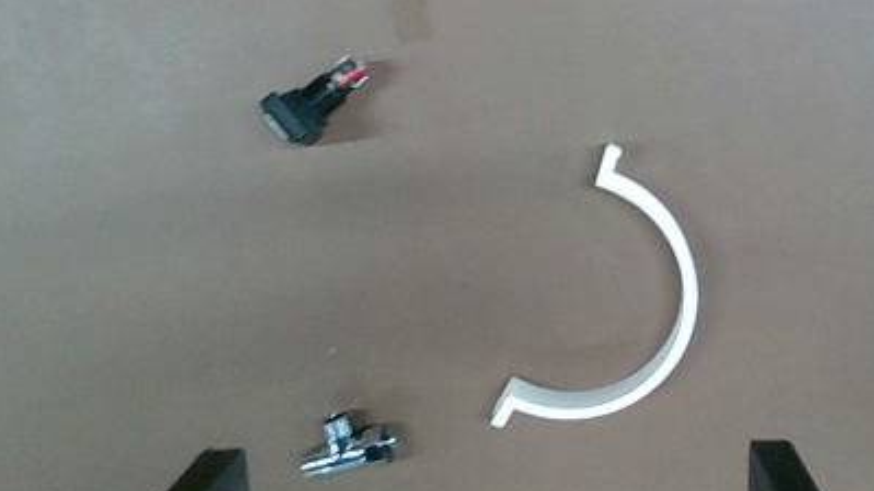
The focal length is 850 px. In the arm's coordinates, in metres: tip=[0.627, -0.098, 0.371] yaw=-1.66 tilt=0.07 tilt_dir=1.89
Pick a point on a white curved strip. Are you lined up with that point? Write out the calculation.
White curved strip: at (688, 310)
Going straight down, the gripper lands at: (580, 171)
Error right in the picture ≈ 0.067 m
Error up in the picture ≈ -0.085 m
Picture right, in the arm's axes = (cos(yaw), sin(yaw)) = (cos(-1.66), sin(-1.66)) = (-0.089, -0.996)
Picture up, in the arm's axes = (-sin(yaw), cos(yaw)) = (0.996, -0.089)
Move = error right × picture right + error up × picture up = 0.067 × (-0.089, -0.996) + (-0.085) × (0.996, -0.089) = (-0.091, -0.059) m
Goal = tip + move = (0.627, -0.098) + (-0.091, -0.059) = (0.536, -0.157) m
Length of the move = √((-0.091)² + (-0.059)²) = 0.108 m
Lined up (within 0.02 m)? 0.108 ≥ 0.02, so no
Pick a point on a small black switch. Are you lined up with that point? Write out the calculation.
Small black switch: at (314, 108)
Going straight down, the gripper lands at: (580, 171)
Error right in the picture ≈ -0.161 m
Error up in the picture ≈ 0.044 m
Picture right, in the arm's axes = (cos(yaw), sin(yaw)) = (cos(-1.66), sin(-1.66)) = (-0.089, -0.996)
Picture up, in the arm's axes = (-sin(yaw), cos(yaw)) = (0.996, -0.089)
Move = error right × picture right + error up × picture up = -0.161 × (-0.089, -0.996) + 0.044 × (0.996, -0.089) = (0.058, 0.156) m
Goal = tip + move = (0.627, -0.098) + (0.058, 0.156) = (0.685, 0.058) m
Length of the move = √(0.058² + 0.156²) = 0.166 m
Lined up (within 0.02 m)? 0.166 ≥ 0.02, so no
